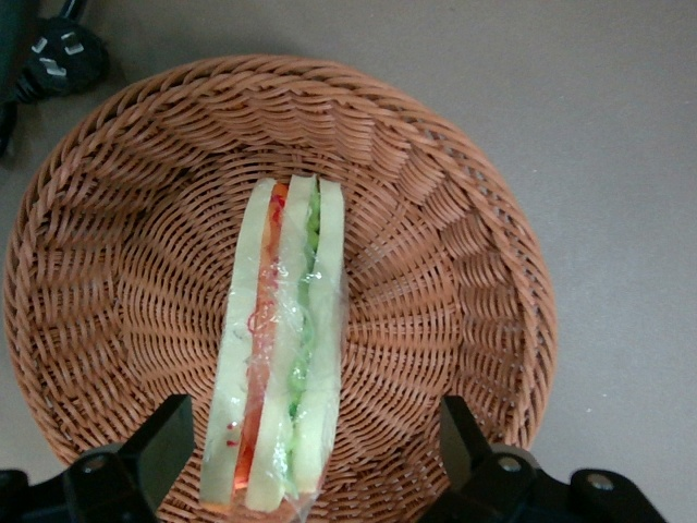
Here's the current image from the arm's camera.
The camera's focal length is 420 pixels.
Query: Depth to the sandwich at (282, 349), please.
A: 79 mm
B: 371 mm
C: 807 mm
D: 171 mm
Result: D
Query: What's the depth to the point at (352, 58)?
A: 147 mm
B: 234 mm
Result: B
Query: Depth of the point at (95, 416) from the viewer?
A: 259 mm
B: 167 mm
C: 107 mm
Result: A
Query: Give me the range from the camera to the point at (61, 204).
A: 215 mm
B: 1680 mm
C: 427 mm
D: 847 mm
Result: A
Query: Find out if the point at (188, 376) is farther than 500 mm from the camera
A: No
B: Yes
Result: A
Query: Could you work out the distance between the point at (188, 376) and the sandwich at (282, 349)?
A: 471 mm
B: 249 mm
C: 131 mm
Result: C
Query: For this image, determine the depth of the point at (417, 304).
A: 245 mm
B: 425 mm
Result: A
